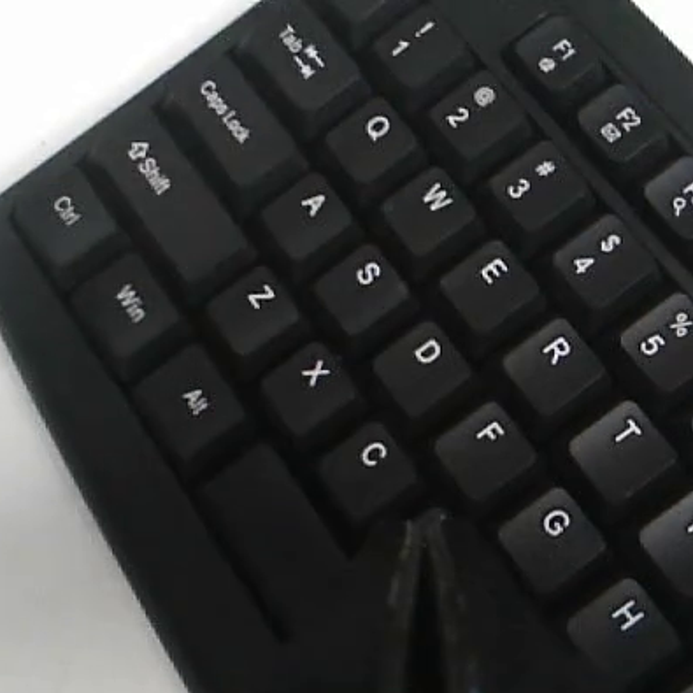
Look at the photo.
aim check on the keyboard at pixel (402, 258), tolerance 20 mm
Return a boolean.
false
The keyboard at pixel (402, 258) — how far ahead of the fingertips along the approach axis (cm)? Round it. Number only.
6
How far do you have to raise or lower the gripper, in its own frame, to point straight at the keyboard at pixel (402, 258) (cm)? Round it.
up 4
